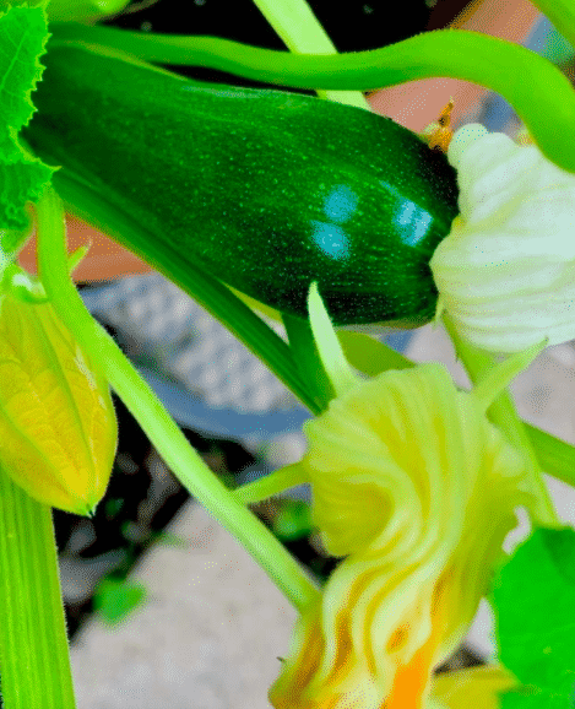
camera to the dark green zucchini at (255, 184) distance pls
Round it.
Somewhere near 37 centimetres.
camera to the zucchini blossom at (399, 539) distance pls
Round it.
Somewhere near 30 centimetres.
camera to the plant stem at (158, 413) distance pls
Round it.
Somewhere near 33 centimetres.
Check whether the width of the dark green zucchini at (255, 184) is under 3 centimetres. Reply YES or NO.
NO
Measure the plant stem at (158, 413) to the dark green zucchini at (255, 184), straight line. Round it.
Just about 8 centimetres.
